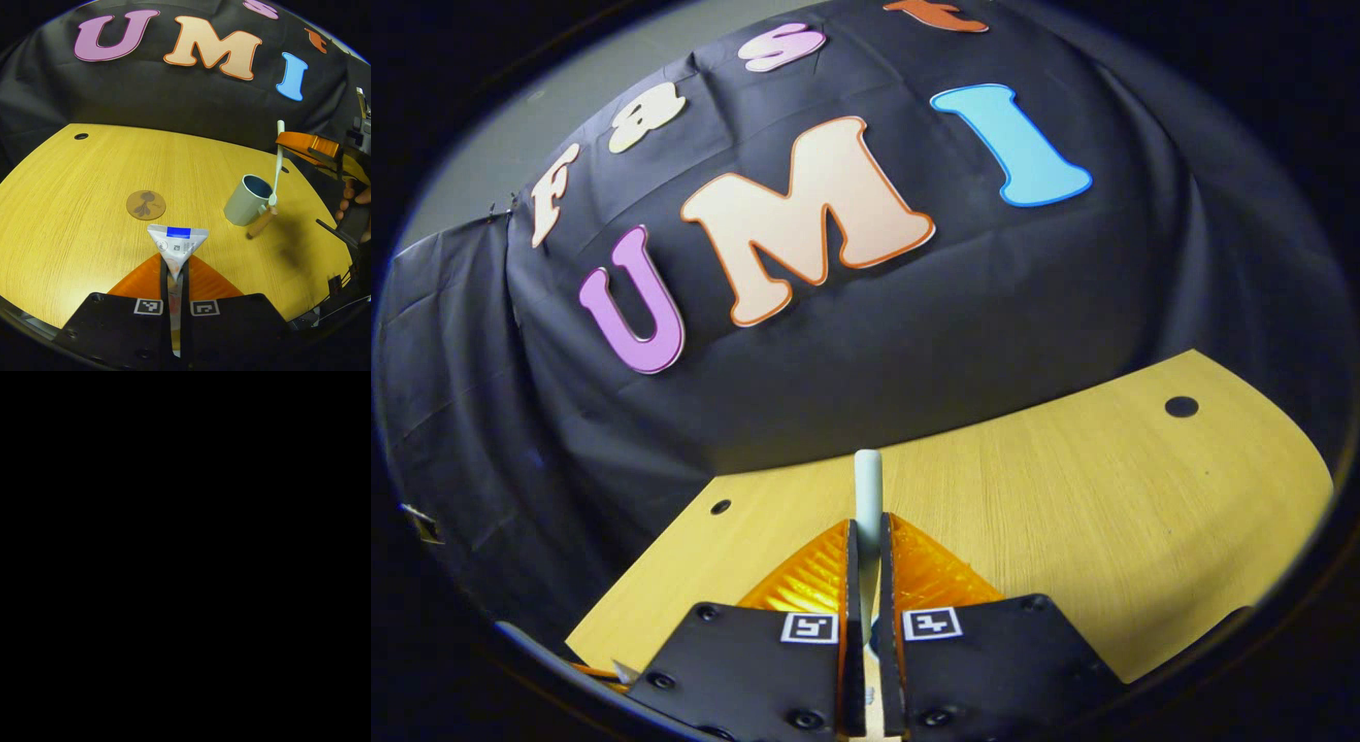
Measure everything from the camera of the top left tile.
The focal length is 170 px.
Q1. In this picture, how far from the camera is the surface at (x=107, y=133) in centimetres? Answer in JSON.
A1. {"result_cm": 56.8}

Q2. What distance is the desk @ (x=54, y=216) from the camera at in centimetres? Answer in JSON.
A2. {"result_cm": 25.5}

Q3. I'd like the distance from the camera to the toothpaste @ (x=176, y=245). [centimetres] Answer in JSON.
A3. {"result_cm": 12.5}

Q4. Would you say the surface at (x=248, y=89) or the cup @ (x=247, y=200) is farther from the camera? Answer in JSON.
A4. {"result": "surface at (x=248, y=89)"}

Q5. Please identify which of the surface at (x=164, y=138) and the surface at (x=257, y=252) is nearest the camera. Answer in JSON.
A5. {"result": "surface at (x=257, y=252)"}

